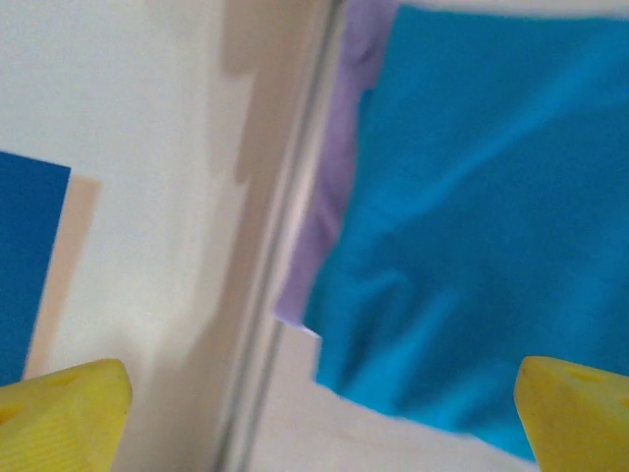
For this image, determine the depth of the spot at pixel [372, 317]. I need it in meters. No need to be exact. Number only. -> 0.17
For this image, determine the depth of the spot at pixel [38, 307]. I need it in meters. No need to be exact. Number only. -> 0.18
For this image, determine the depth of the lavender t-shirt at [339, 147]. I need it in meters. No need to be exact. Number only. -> 0.23
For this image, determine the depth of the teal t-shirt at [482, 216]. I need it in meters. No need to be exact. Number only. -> 0.18
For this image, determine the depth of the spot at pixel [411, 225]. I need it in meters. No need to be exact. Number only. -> 0.18
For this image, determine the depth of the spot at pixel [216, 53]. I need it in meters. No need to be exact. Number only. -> 0.24
